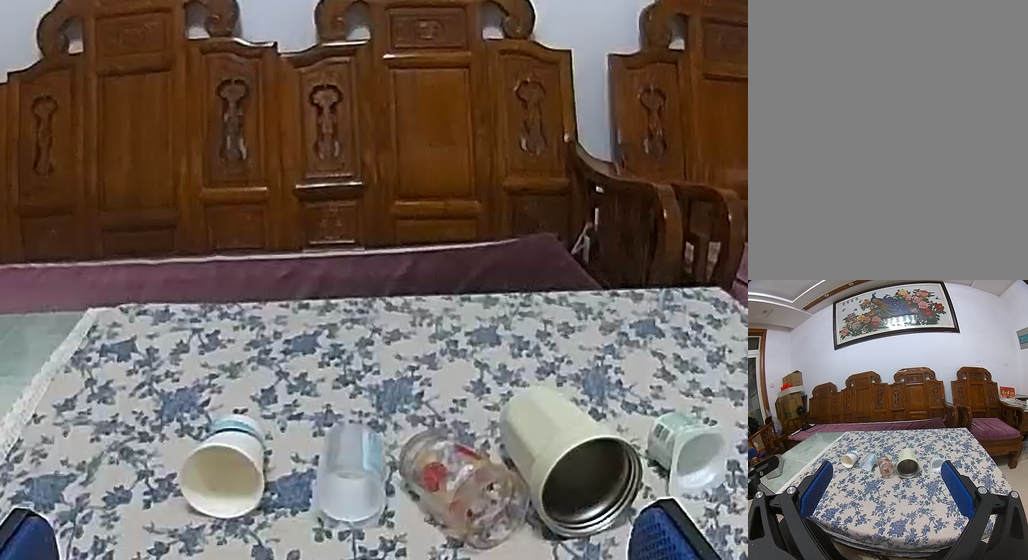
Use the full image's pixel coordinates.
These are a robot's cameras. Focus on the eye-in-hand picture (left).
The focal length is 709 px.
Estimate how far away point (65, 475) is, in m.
0.62
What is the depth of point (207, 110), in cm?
160.3
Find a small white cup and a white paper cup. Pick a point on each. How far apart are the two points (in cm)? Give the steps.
Small white cup: at (688, 449), depth: about 55.5 cm
White paper cup: at (223, 469), depth: about 56.3 cm
Gap in the image plane: about 39.8 cm
Depth gap = 56.3 - 55.5 = 0.8 cm
Total distance = sqrt(gap in the image plane^2 + depth gap^2) = sqrt(39.8^2 + 0.8^2) = 39.8 cm
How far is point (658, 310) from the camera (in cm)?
94.4
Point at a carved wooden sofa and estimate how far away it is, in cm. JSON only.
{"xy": [205, 150], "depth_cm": 161.5}
